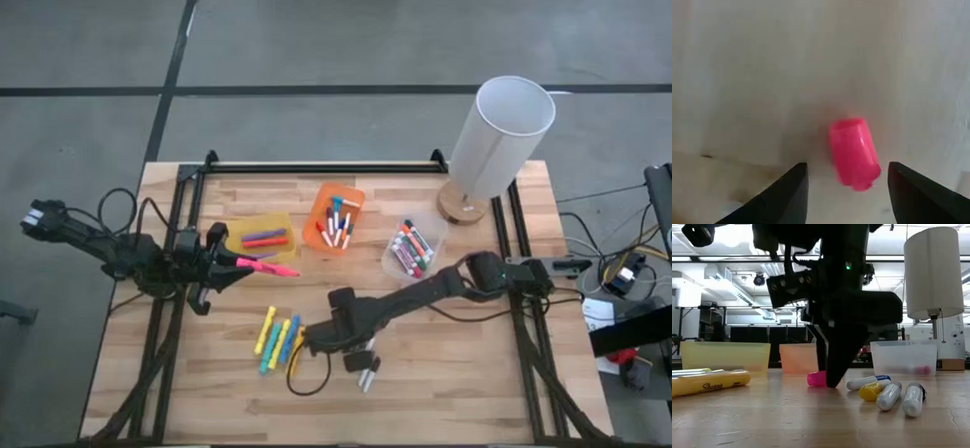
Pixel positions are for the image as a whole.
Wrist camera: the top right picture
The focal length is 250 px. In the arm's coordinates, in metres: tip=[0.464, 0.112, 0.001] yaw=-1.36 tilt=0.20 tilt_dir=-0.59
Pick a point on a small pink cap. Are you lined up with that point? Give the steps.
Small pink cap: at (854, 153)
Where the gripper would land: (854, 176)
Gap right in the picture ≈ -0.002 m
Gap up in the picture ≈ 0.012 m
Picture right, in the arm's axes = (cos(yaw), sin(yaw)) = (cos(-1.36), sin(-1.36)) = (0.209, -0.978)
Picture up, in the arm's axes = (-sin(yaw), cos(yaw)) = (0.978, 0.209)
Move = gap right · picture right + gap up · picture up = -0.002 · (0.209, -0.978) + 0.012 · (0.978, 0.209) = (0.011, 0.004) m
Goal = tip + move = (0.464, 0.112) + (0.011, 0.004) = (0.475, 0.116) m
Length of the move = √(0.011² + 0.004²) = 0.012 m
Lined up (within 0.02 m)? 0.012 < 0.02, so yes
